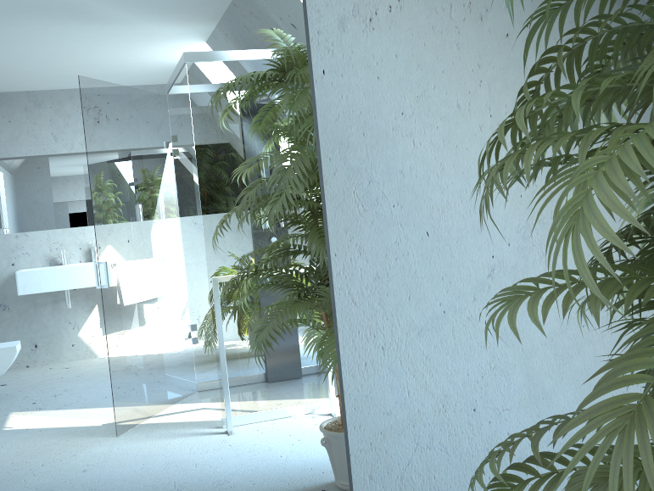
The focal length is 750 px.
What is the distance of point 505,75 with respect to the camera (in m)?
2.18

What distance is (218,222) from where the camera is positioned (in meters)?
1.95

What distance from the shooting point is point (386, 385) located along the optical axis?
208 cm

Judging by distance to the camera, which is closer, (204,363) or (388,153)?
(204,363)

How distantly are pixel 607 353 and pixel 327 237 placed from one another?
943 millimetres

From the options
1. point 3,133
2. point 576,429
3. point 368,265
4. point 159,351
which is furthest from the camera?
point 576,429

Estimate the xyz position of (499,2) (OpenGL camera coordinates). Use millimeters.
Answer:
(491, 696, -2171)

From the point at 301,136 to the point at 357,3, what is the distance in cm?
40

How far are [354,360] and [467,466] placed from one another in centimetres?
47

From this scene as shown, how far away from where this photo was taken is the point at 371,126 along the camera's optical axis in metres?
2.06

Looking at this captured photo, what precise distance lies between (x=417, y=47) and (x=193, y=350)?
103 centimetres

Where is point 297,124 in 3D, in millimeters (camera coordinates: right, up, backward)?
(-80, 325, -2009)

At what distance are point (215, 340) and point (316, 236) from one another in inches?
15.3

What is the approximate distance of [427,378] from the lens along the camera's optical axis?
2122 mm

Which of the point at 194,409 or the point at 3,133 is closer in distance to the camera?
the point at 3,133

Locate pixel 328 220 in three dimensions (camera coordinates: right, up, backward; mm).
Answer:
(4, 66, -2024)

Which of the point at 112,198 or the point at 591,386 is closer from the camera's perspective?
the point at 112,198

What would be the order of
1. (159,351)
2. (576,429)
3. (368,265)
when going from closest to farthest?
1. (159,351)
2. (368,265)
3. (576,429)

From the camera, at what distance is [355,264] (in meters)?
2.05

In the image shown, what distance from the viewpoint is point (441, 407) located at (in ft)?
7.01

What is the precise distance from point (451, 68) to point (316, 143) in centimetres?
45

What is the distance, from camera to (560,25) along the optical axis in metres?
1.45

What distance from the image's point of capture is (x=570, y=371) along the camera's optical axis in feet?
7.42
